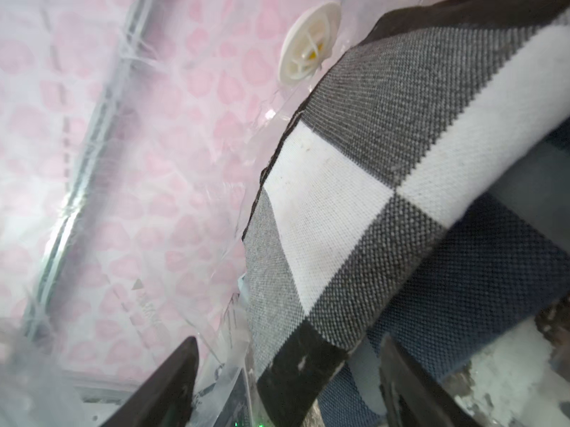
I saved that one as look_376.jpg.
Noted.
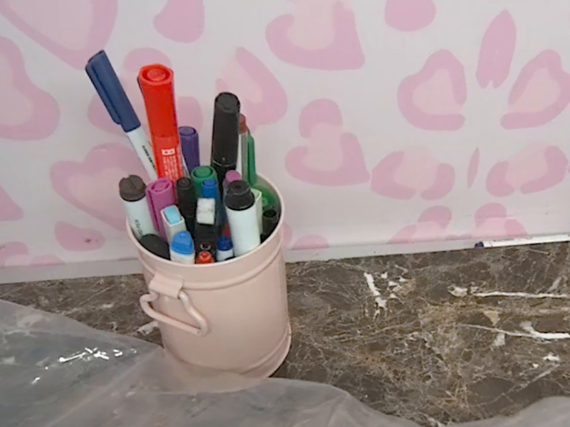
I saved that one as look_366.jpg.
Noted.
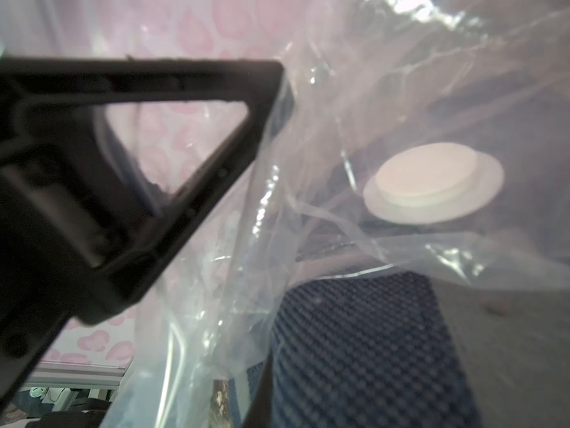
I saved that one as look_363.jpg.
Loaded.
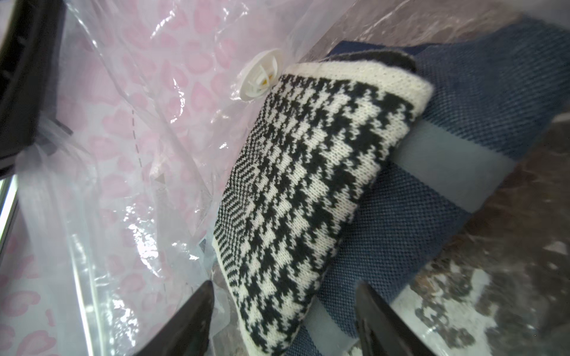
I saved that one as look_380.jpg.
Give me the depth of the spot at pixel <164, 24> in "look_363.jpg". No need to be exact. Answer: Around 41 cm.
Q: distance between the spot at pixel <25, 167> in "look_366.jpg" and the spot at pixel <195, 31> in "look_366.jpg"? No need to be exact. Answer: Around 17 cm.
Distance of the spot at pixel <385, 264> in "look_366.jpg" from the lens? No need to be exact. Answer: Around 49 cm.
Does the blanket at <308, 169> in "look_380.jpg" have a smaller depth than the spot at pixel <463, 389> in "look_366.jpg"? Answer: Yep.
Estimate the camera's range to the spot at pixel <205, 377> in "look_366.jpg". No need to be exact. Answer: Around 39 cm.
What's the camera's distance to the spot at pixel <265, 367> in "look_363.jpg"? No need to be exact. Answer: Around 8 cm.
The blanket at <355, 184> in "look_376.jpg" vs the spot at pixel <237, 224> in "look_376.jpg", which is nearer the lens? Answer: The blanket at <355, 184> in "look_376.jpg".
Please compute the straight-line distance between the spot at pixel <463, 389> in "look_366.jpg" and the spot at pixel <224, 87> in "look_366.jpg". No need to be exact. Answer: Around 27 cm.
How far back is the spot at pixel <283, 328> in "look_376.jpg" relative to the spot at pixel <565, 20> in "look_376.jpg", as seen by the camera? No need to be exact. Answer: Around 6 cm.
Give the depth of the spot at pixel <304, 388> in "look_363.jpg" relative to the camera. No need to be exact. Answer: Around 6 cm.
